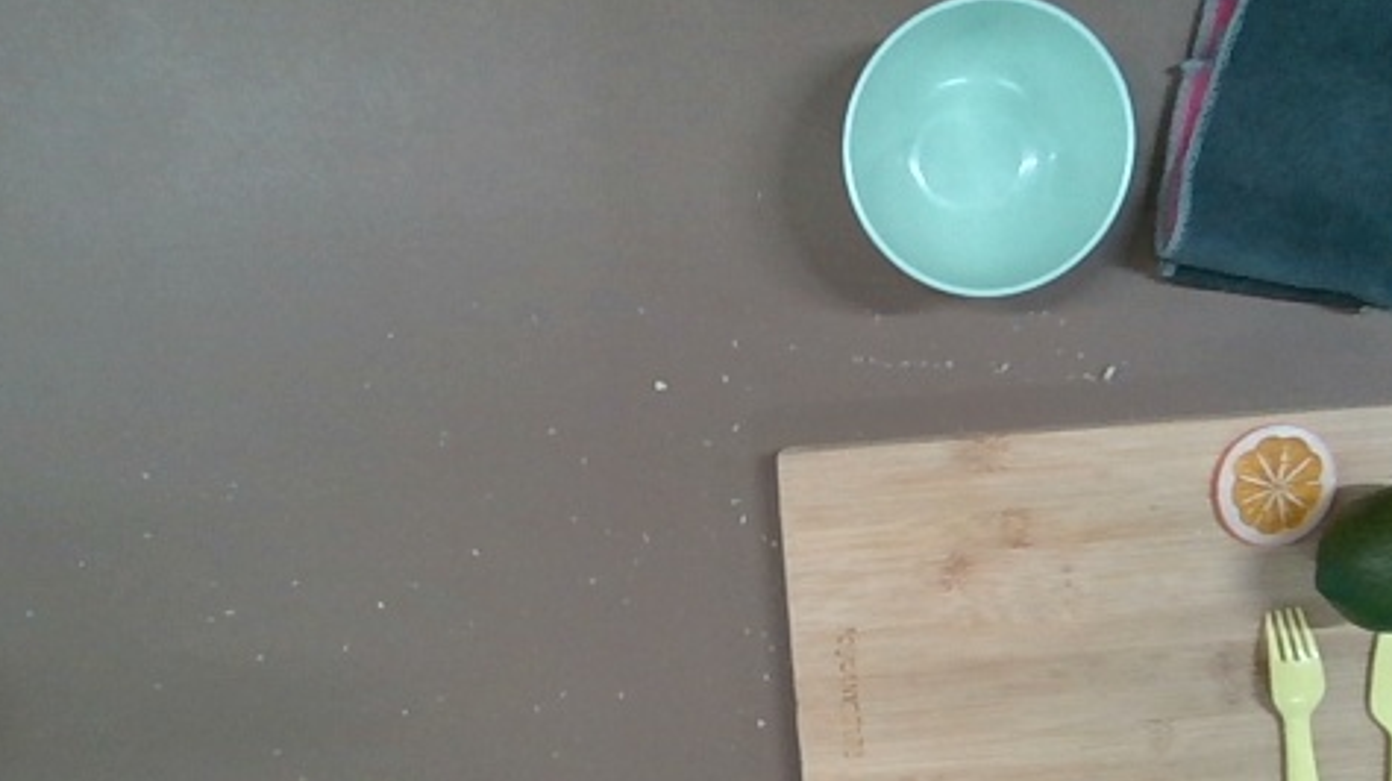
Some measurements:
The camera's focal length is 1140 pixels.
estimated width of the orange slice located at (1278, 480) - 5.7 cm
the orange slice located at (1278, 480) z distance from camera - 53.4 cm
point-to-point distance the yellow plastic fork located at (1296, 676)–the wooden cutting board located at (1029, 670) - 12.8 cm
